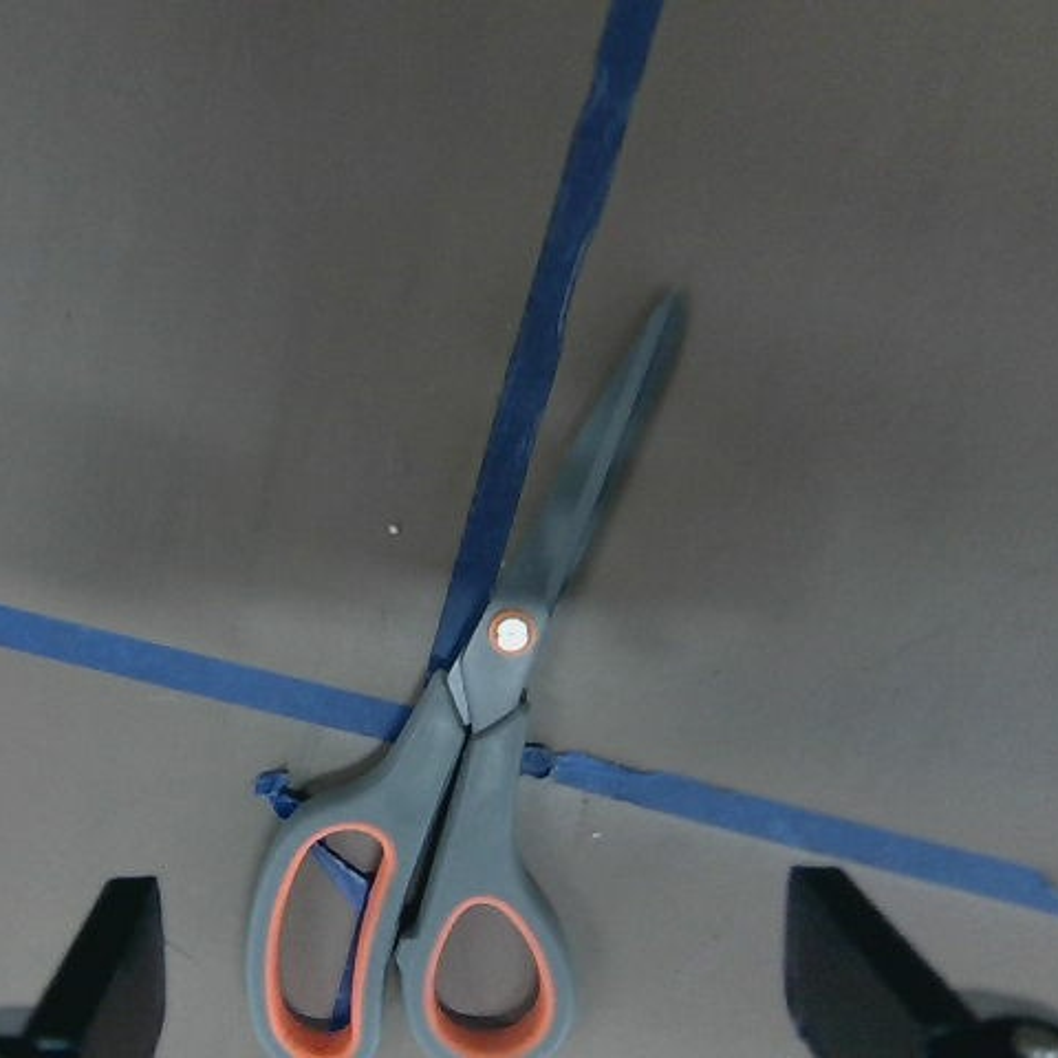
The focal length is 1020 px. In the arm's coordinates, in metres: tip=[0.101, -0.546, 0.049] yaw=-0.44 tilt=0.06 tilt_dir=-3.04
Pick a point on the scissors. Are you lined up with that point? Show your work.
Scissors: at (433, 805)
Where the gripper would land: (461, 780)
Offset right in the picture ≈ -0.005 m
Offset up in the picture ≈ -0.006 m
Picture right, in the arm's axes = (cos(yaw), sin(yaw)) = (cos(-0.44), sin(-0.44)) = (0.905, -0.426)
Picture up, in the arm's axes = (-sin(yaw), cos(yaw)) = (0.426, 0.905)
Move = offset right × picture right + offset up × picture up = -0.005 × (0.905, -0.426) + (-0.006) × (0.426, 0.905) = (-0.007, -0.003) m
New position = tip + move = (0.101, -0.546) + (-0.007, -0.003) = (0.094, -0.549) m
Length of the move = √((-0.007)² + (-0.003)²) = 0.008 m
Lined up (within 0.02 m)? 0.008 < 0.02, so yes
